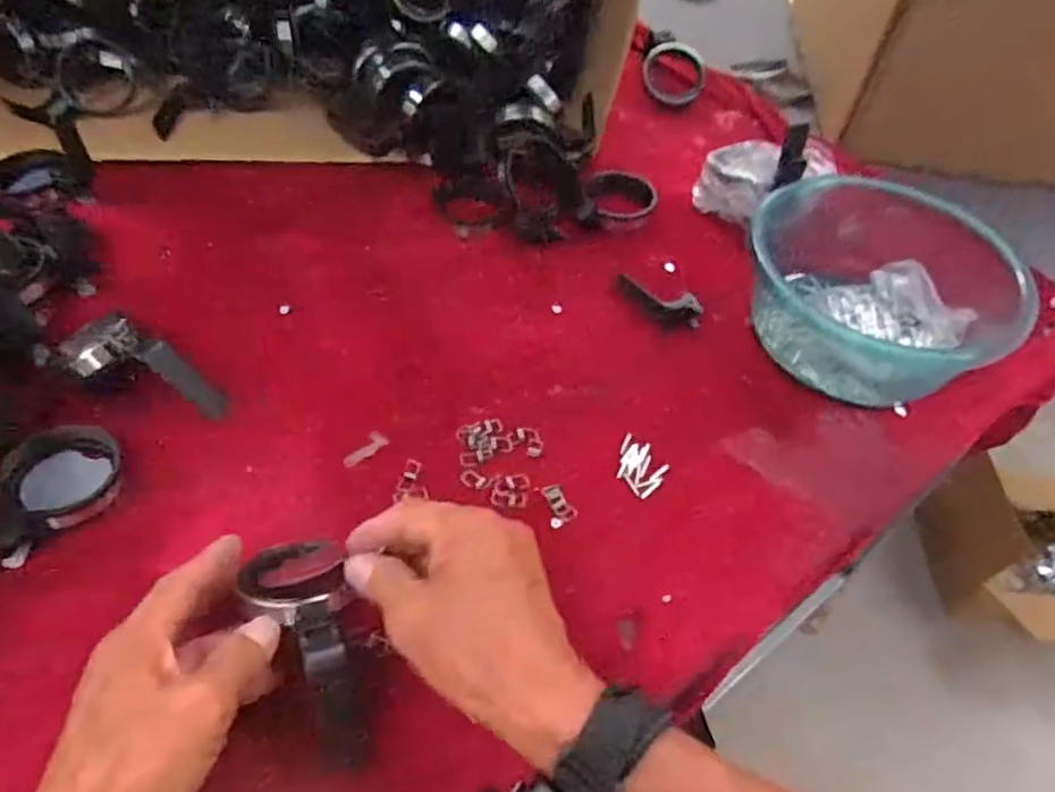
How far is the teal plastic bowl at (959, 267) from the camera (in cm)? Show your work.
Opposite edges: (752, 294), (1039, 294)
Real span ≈ 23.4 cm
Span in the image = 1039 − 752 = 287 px
Focal length ≈ 720 px
Depth = focal length × real span ÷ span in the image = 720 × 23.4 ÷ 287 = 58.7 cm
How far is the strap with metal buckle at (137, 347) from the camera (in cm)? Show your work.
Opposite edges: (54, 349), (229, 399)
Real span ≈ 12.8 cm
Span in the image = √((229 − 54)² + (399 − 349)²) = 182 px
Depth = focal length × real span ÷ span in the image = 720 × 12.8 ÷ 182 = 50.6 cm
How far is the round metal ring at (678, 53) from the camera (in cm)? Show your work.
Opposite edges: (674, 40), (674, 108)
Real span ≈ 7.5 cm
Span in the image = 108 − 40 = 68 px
Depth = focal length × real span ÷ span in the image = 720 × 7.5 ÷ 68 = 79.4 cm
